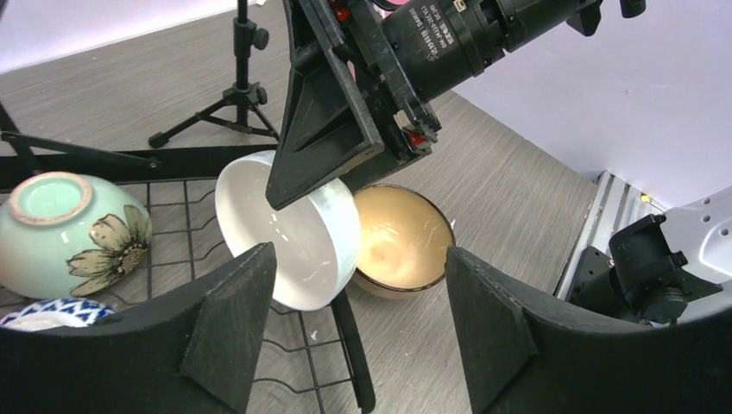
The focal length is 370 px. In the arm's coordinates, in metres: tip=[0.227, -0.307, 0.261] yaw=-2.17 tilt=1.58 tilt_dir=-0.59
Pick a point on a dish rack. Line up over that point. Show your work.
Dish rack: at (311, 366)
Spot straight below the gripper: (299, 399)
Gap right in the picture ~ 0.006 m
Gap up in the picture ~ 0.026 m
Picture right, in the arm's axes = (cos(yaw), sin(yaw)) = (cos(-2.17), sin(-2.17)) = (-0.564, -0.826)
Picture up, in the arm's axes = (-sin(yaw), cos(yaw)) = (0.826, -0.564)
Move = gap right * picture right + gap up * picture up = 0.006 * (-0.564, -0.826) + 0.026 * (0.826, -0.564) = (0.018, -0.020) m
Target = tip + move = (0.227, -0.307) + (0.018, -0.020) = (0.245, -0.327) m
Length of the move = sqrt(0.018**2 + (-0.020)**2) = 0.027 m
Lined up to begin with (within 0.02 m)? 0.027 >= 0.02, so no
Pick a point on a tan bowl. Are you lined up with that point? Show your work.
Tan bowl: at (407, 236)
Spot straight below the gripper: (299, 399)
Gap right in the picture ~ 0.103 m
Gap up in the picture ~ 0.174 m
Picture right, in the arm's axes = (cos(yaw), sin(yaw)) = (cos(-2.17), sin(-2.17)) = (-0.564, -0.826)
Picture up, in the arm's axes = (-sin(yaw), cos(yaw)) = (0.826, -0.564)
Move = gap right * picture right + gap up * picture up = 0.103 * (-0.564, -0.826) + 0.174 * (0.826, -0.564) = (0.086, -0.183) m
Target = tip + move = (0.227, -0.307) + (0.086, -0.183) = (0.313, -0.490) m
Length of the move = sqrt(0.086**2 + (-0.183)**2) = 0.202 m
Lined up (within 0.02 m)? 0.202 >= 0.02, so no
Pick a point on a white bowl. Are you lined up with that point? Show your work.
White bowl: at (313, 228)
Spot straight below the gripper: (299, 399)
Gap right in the picture ~ -0.014 m, after correcting for the viewing angle (in raw pixels, the point is right of the landing spot)
Gap up in the picture ~ 0.075 m
Picture right, in the arm's axes = (cos(yaw), sin(yaw)) = (cos(-2.17), sin(-2.17)) = (-0.564, -0.826)
Picture up, in the arm's axes = (-sin(yaw), cos(yaw)) = (0.826, -0.564)
Move = gap right * picture right + gap up * picture up = -0.014 * (-0.564, -0.826) + 0.075 * (0.826, -0.564) = (0.070, -0.031) m
Target = tip + move = (0.227, -0.307) + (0.070, -0.031) = (0.297, -0.338) m
Length of the move = sqrt(0.070**2 + (-0.031)**2) = 0.077 m
Lined up (within 0.02 m)? 0.077 >= 0.02, so no
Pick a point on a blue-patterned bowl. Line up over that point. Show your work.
Blue-patterned bowl: at (49, 314)
Spot straight below the gripper: (299, 399)
Gap right in the picture ~ -0.186 m
Gap up in the picture ~ 0.028 m
Picture right, in the arm's axes = (cos(yaw), sin(yaw)) = (cos(-2.17), sin(-2.17)) = (-0.564, -0.826)
Picture up, in the arm's axes = (-sin(yaw), cos(yaw)) = (0.826, -0.564)
Move = gap right * picture right + gap up * picture up = -0.186 * (-0.564, -0.826) + 0.028 * (0.826, -0.564) = (0.128, 0.138) m
Target = tip + move = (0.227, -0.307) + (0.128, 0.138) = (0.355, -0.169) m
Length of the move = sqrt(0.128**2 + 0.138**2) = 0.188 m
Lined up to begin with (within 0.02 m)? 0.188 >= 0.02, so no
